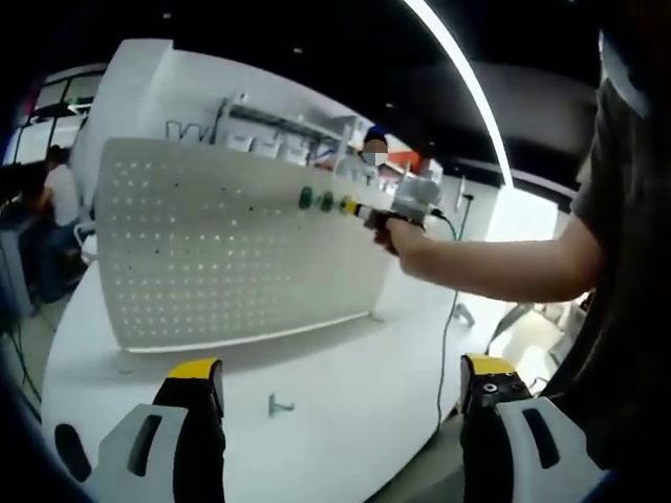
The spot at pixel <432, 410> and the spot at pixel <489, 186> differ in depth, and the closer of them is the spot at pixel <432, 410>.
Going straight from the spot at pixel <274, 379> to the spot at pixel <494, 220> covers 589 cm.
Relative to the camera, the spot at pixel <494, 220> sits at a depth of 454 cm.
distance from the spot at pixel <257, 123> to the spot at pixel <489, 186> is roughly 552 cm
